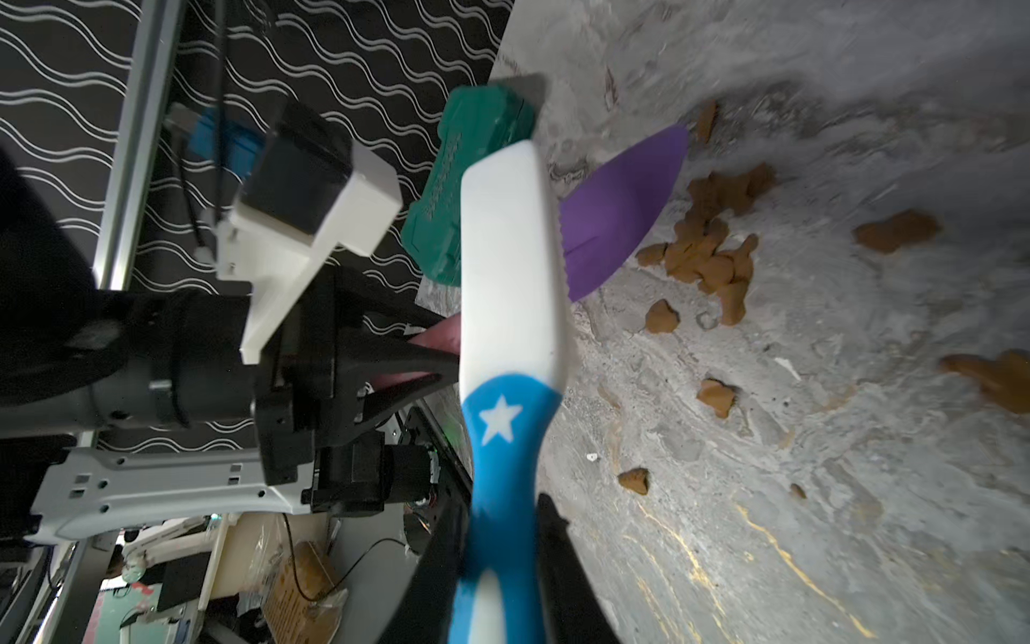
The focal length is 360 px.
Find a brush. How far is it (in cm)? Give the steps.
Location: (513, 268)
Opposite edges: (459, 391), (562, 394)
Apparent size = √((562 − 459)² + (394 − 391)²) = 103 px
Physical size ≈ 2.9 cm
Distance = focal length × physical size ÷ apparent size = 360 × 2.9 ÷ 103 = 10.1 cm
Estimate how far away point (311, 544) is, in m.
0.638
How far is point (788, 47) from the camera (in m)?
0.236
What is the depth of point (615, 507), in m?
0.268
